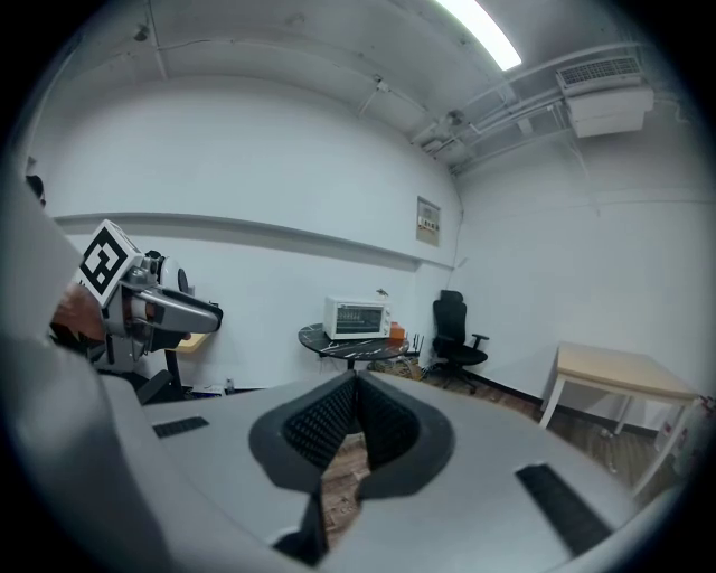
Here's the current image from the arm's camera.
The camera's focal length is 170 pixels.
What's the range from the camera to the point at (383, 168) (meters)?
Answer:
~1.559 meters
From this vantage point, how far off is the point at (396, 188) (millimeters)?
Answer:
~1652 millimeters
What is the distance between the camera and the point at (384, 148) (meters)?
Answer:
~1.558 meters
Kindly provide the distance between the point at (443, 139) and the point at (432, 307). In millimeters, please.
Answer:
~2215 millimeters
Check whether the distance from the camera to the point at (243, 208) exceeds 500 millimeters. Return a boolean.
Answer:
True
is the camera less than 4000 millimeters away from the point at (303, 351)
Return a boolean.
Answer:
True
